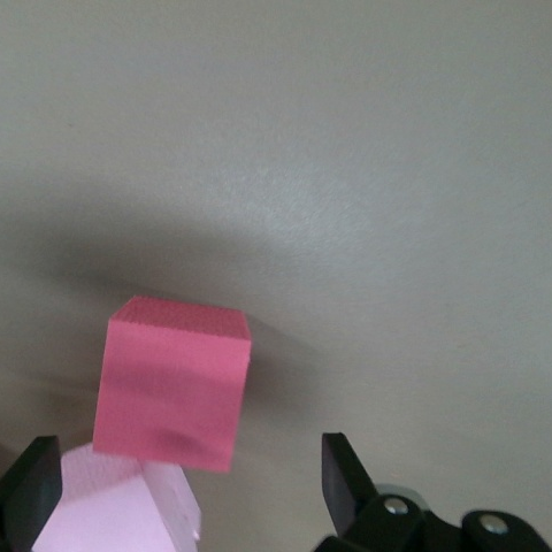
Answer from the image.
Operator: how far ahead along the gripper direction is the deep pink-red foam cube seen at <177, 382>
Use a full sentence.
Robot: In the pointing direction, the distance still to close between the jaws and the deep pink-red foam cube seen at <177, 382> is 0.5 in.
